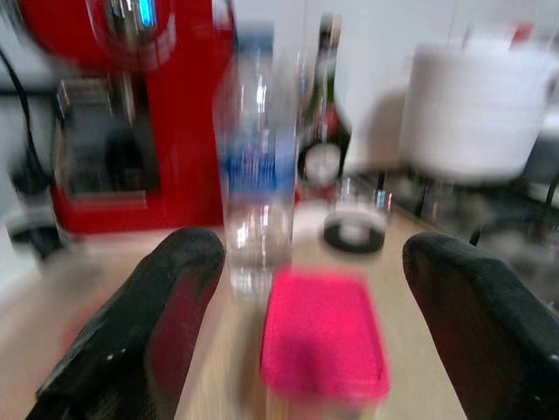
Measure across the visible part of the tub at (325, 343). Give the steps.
Physical span ≈ 6.4 cm
Edges: (262, 343), (383, 343)
Span in the image = 383 - 262 = 121 px
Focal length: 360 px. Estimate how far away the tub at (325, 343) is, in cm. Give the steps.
Depth = focal length * physical span / span in the image = 360 * 6.4 / 121 = 19.0 cm
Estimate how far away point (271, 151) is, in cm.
25.6
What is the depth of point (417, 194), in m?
0.513
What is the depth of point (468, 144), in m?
0.476
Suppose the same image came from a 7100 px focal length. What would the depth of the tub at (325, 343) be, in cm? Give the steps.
Depth = focal length * physical span / span in the image = 7100 * 6.4 / 121 = 375.5 cm
